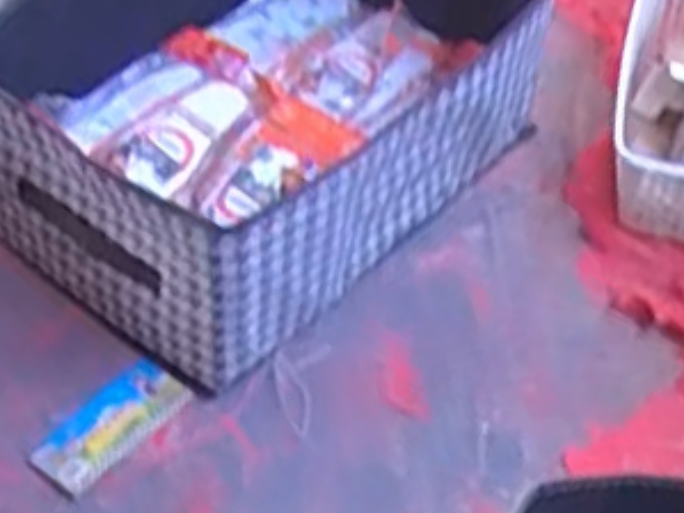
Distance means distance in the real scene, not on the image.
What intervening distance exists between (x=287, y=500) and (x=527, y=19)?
43.5 centimetres

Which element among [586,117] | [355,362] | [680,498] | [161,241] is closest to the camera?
[680,498]

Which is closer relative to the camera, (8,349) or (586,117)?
(8,349)

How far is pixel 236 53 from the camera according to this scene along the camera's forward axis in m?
1.207

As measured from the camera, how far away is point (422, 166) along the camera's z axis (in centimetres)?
105.6

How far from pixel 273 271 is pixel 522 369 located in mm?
242

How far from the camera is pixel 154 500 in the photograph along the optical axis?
96.3cm

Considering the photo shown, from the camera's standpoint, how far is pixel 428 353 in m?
1.061

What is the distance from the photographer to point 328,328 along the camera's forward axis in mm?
1055

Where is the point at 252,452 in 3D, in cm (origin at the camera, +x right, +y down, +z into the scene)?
(-6.7, 14.6, 99.2)

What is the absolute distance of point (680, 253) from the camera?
114.4 centimetres

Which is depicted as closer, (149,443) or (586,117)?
(149,443)

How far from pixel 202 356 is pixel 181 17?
359 millimetres

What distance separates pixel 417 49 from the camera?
1.240 metres

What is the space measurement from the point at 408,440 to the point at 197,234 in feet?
0.774

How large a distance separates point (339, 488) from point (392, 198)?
0.231 metres

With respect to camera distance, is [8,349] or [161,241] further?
[8,349]

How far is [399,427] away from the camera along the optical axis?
3.328 ft

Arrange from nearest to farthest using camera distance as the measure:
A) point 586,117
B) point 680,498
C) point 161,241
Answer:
point 680,498, point 161,241, point 586,117

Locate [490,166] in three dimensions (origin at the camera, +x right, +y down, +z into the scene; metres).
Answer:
(0.134, -0.081, 1.198)

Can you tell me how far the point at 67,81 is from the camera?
1114 millimetres

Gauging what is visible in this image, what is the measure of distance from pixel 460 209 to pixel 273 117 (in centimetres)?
18.5

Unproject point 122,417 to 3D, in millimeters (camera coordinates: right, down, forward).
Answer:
(-167, 123, 1011)
